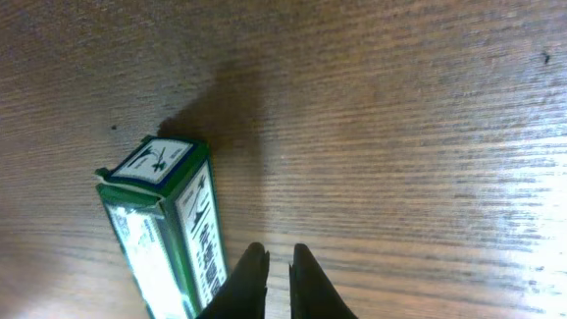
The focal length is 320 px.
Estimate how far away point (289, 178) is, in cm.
11.3
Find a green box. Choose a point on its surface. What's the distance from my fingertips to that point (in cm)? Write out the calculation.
Where the fingertips would meet: pixel (276, 259), depth: about 9.5 cm
Green box: pixel (156, 191), depth: about 9.1 cm
Forward = object depth - fingertip depth = 9.1 - 9.5 = -0.4 cm
Right of the fingertips: about -3.4 cm
Down from the fingertips: about -2.1 cm
Straight-line distance = sqrt(forward^2 + right^2 + down^2) = sqrt((-0.4)^2 + (-3.4)^2 + (-2.1)^2) = 4.0 cm
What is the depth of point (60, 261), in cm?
21.7
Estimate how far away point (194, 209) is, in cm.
10.6
